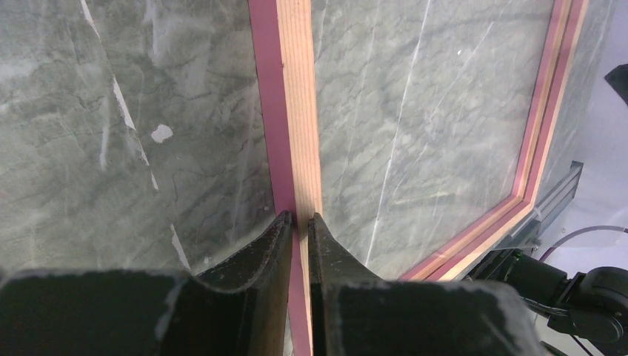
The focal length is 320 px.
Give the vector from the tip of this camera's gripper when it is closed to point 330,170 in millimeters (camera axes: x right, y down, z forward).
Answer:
(16, -22, 29)

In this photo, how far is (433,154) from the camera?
0.790ft

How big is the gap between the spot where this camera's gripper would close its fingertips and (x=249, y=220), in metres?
0.025

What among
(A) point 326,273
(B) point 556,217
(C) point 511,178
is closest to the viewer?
(A) point 326,273

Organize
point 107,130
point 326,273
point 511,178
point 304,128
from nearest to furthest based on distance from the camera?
1. point 326,273
2. point 107,130
3. point 304,128
4. point 511,178

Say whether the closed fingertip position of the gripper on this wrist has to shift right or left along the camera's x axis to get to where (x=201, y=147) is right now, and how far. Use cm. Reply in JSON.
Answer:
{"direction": "left", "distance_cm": 3.9}

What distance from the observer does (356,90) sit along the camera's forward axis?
0.563 ft

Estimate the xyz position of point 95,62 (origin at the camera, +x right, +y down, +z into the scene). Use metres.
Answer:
(-0.068, -0.037, 0.099)

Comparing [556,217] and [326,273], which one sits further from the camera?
[556,217]

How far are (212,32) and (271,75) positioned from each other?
26 millimetres

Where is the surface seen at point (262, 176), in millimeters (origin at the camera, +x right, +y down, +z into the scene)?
(-24, -2, 151)

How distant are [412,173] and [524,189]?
0.736ft

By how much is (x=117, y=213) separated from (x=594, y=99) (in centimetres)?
64.8

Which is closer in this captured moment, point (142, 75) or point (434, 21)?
point (142, 75)

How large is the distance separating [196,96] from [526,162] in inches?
14.52

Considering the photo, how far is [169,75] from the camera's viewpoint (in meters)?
0.113

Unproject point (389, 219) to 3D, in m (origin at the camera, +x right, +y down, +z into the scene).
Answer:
(0.055, 0.028, 0.230)

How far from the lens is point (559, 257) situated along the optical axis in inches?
25.36

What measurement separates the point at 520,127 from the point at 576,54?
0.140 meters

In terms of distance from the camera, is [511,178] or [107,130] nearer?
[107,130]

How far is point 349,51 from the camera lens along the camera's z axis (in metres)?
0.161

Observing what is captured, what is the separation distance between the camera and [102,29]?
0.098m

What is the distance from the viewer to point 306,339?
0.605ft

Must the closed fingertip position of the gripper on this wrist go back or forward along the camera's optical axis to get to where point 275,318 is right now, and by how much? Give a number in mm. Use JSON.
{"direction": "back", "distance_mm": 61}

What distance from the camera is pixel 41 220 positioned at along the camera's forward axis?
10.2 cm

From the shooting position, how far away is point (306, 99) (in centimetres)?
13.4

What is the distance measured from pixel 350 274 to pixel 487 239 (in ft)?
0.977
